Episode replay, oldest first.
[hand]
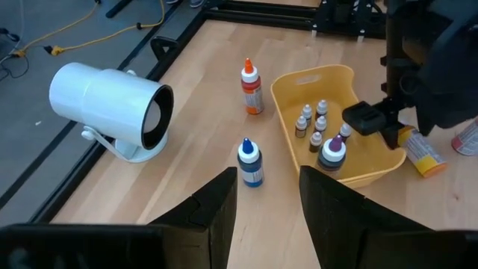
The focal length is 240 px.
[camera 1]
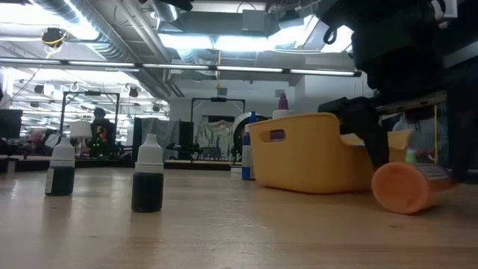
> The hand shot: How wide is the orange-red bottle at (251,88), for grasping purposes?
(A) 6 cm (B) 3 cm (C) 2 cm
(B) 3 cm
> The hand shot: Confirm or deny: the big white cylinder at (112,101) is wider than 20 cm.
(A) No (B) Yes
(A) No
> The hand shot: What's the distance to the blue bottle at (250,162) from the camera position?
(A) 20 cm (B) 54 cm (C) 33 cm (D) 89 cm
(C) 33 cm
